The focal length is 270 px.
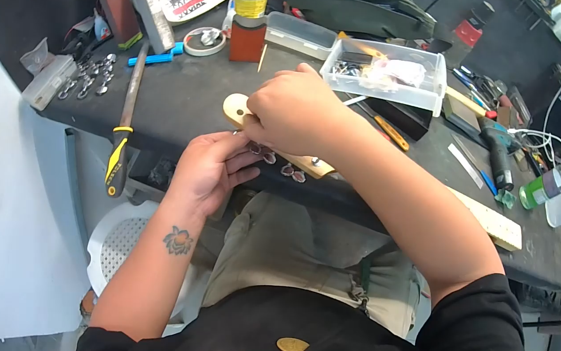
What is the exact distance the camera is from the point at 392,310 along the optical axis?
0.51m

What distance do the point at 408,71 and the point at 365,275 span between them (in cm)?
44.6

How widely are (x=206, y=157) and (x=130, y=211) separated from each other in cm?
45.3

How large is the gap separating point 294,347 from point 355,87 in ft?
1.46

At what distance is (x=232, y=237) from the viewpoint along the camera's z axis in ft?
1.94

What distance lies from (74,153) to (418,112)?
0.82 metres

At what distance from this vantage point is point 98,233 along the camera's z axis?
0.60 meters

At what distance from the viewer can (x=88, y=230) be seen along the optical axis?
2.307 feet

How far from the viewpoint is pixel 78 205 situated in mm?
641

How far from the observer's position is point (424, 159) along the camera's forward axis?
47.9 centimetres

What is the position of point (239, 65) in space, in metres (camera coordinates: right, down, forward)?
(-0.076, -0.210, 0.485)

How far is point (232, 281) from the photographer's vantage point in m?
0.51

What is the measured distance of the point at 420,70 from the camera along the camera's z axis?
0.45m

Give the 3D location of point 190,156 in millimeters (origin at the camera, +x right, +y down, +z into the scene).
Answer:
(-112, -25, 328)

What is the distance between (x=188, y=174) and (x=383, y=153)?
0.22 meters

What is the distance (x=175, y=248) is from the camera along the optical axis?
314mm

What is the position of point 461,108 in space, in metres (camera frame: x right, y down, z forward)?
(0.418, -0.166, 0.521)
